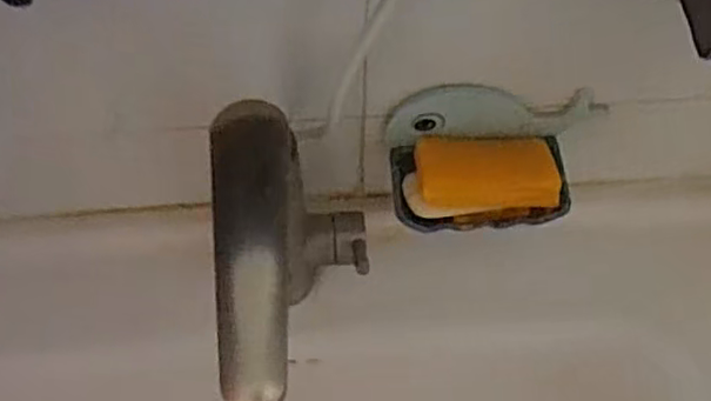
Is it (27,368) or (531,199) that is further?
(27,368)

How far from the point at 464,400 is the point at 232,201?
0.374 meters

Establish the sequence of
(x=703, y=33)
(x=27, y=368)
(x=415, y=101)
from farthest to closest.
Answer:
(x=27, y=368)
(x=415, y=101)
(x=703, y=33)

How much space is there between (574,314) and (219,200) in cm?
39.1

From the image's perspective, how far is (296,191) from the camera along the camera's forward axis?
0.471 metres

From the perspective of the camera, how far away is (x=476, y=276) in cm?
71.1

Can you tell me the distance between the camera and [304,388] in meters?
0.705

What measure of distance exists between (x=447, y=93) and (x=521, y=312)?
0.246 meters

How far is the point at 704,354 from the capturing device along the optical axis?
2.073 ft

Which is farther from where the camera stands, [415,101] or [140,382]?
[140,382]

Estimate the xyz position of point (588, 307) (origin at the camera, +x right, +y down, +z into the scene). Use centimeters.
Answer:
(20.6, 9.5, 67.9)

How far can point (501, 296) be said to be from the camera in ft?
2.313

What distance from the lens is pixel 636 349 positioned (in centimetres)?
66.0

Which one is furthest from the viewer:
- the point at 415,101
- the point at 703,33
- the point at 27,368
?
the point at 27,368

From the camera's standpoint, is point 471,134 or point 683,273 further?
point 683,273

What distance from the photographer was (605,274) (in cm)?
67.5

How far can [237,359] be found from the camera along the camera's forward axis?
0.390 meters

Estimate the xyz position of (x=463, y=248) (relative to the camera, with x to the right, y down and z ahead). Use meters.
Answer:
(0.101, 0.045, 0.712)

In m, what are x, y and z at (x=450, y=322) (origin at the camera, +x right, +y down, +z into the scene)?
(0.089, 0.114, 0.711)

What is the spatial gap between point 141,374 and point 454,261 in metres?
0.305

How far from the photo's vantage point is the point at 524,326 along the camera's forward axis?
27.45 inches

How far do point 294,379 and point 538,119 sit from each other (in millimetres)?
328

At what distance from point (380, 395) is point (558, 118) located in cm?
30.7
